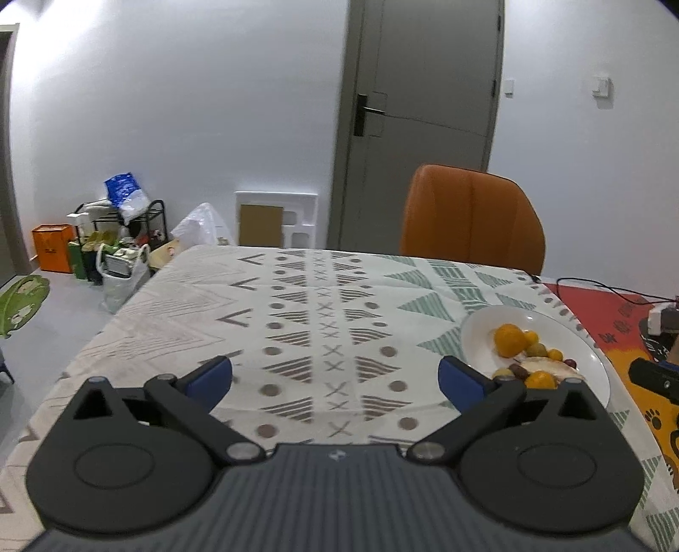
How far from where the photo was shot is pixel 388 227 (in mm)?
1800

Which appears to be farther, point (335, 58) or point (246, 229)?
point (246, 229)

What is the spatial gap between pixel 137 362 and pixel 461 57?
75.77 inches

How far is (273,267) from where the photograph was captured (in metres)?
0.500

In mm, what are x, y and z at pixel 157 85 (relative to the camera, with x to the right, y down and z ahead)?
(-1030, -1136, 1325)

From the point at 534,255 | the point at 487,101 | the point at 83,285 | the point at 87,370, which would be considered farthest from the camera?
the point at 83,285

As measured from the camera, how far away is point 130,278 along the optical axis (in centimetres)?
138.9

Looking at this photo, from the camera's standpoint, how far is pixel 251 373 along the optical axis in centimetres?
29.4

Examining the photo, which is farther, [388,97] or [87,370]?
[388,97]

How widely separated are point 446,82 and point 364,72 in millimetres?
459

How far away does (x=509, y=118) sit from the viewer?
1.345 metres

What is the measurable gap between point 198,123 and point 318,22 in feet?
2.814

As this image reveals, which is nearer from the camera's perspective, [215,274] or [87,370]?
[87,370]

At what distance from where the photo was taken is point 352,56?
1.336 meters

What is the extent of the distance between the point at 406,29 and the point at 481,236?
1.297m

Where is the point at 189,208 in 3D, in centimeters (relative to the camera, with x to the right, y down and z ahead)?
(-87.2, -44.8, 169.5)

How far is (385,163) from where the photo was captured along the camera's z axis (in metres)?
1.625

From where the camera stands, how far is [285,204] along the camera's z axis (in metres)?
1.693

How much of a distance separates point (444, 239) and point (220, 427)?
804 millimetres

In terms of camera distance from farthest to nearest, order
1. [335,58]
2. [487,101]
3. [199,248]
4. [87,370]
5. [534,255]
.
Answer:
[487,101]
[335,58]
[534,255]
[199,248]
[87,370]

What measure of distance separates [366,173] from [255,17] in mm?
1110

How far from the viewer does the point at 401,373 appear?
1.042 ft

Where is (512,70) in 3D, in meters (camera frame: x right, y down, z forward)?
(0.957, -1.167, 1.231)
